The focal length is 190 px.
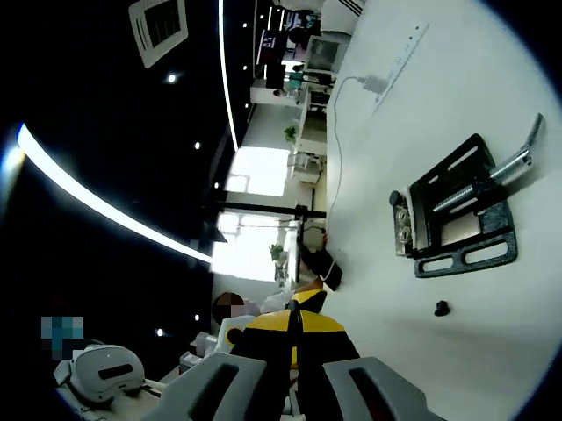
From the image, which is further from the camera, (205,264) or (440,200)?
(205,264)

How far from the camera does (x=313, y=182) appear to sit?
14.704 feet

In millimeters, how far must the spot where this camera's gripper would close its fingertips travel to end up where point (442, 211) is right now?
170

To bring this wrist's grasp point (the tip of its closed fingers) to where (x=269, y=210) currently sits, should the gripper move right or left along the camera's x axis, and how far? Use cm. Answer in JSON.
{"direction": "left", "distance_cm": 12.0}

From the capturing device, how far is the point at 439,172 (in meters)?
0.172

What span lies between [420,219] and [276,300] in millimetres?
939

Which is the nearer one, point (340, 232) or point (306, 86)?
point (340, 232)

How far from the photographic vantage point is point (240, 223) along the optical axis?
433.3cm

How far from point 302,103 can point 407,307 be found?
403.2 cm

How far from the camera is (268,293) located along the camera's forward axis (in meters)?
4.223

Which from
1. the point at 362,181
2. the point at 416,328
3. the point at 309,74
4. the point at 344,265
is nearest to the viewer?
the point at 416,328

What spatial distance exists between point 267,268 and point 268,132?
11.582 feet

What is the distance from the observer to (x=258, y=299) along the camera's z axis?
165.17 inches

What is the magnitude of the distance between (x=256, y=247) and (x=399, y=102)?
4.292m

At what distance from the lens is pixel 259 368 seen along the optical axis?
4.7 cm

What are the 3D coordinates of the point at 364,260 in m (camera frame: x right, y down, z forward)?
(0.163, 0.087, 0.384)

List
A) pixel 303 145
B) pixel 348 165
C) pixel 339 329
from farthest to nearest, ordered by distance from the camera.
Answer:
pixel 303 145 → pixel 348 165 → pixel 339 329

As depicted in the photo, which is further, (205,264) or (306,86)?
(205,264)

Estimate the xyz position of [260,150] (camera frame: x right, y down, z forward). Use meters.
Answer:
(-0.787, -1.829, 4.474)

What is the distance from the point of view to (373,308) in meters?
0.306

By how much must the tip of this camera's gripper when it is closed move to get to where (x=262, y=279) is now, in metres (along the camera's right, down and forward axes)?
(-0.675, 1.314, 4.141)

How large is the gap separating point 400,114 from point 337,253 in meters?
0.441

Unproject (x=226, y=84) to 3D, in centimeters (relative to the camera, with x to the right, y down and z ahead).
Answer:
(-115.6, -247.7, 253.5)

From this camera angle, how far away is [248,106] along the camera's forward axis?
406.3 centimetres

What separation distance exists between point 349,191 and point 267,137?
4.597 metres

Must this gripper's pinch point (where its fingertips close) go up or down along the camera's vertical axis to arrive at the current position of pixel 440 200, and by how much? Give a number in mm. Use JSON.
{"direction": "up", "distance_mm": 85}

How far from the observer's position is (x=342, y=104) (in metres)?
0.663
